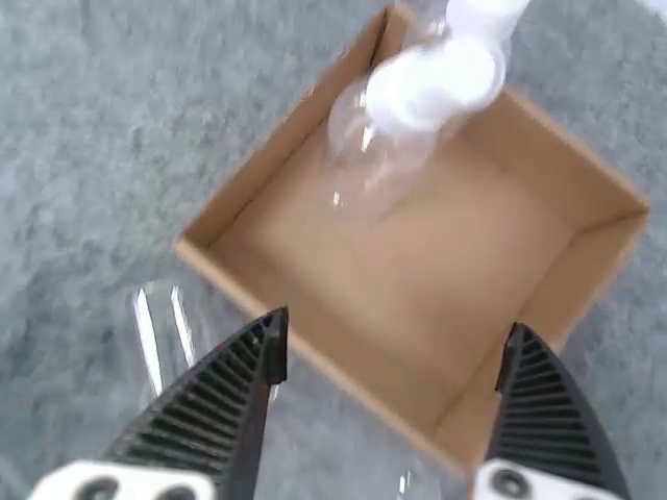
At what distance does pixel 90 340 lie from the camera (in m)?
0.238

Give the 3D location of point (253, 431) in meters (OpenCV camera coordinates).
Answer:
(-0.019, 0.038, 0.100)

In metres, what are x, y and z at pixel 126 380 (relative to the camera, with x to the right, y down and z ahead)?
(-0.108, 0.064, 0.234)

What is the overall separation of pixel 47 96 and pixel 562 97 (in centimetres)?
29.9

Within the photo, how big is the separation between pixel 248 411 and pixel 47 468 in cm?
19.2

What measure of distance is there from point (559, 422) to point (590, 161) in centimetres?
18.5

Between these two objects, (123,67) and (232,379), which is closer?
(232,379)

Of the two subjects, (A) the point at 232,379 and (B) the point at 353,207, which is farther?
(B) the point at 353,207

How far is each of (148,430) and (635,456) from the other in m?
0.267

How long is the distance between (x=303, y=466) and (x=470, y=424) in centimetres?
8.5

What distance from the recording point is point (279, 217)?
10.34 inches

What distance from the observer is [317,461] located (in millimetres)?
237

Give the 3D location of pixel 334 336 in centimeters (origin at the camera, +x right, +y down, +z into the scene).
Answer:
(-0.5, 4.7, 25.5)

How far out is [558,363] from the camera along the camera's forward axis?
10.8 centimetres

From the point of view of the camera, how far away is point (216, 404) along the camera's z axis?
96mm

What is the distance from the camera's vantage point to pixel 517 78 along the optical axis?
0.947 feet

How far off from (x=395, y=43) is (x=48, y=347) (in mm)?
240

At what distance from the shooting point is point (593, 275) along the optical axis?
0.233 metres

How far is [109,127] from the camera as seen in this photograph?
25.8 centimetres

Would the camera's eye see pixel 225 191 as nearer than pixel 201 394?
No

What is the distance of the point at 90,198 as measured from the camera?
0.824 feet
